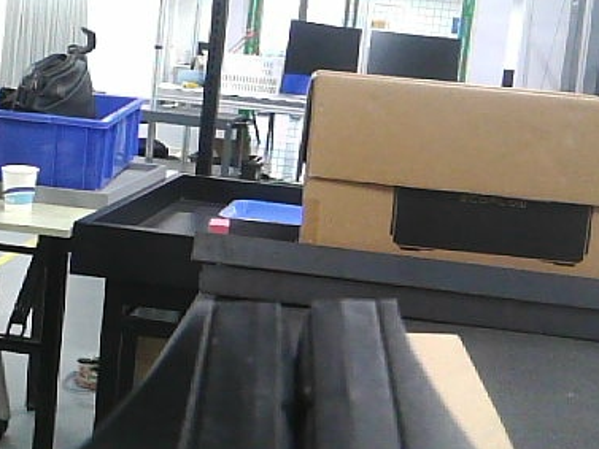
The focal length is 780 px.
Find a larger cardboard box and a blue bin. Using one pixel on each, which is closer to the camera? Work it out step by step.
Larger cardboard box: at (558, 183), depth ≈ 97.7 cm
Blue bin: at (81, 154), depth ≈ 166.3 cm
Comparison: 97.7 < 166.3
Closer: larger cardboard box
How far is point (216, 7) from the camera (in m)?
2.090
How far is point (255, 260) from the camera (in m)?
0.978
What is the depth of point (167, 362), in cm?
9.3
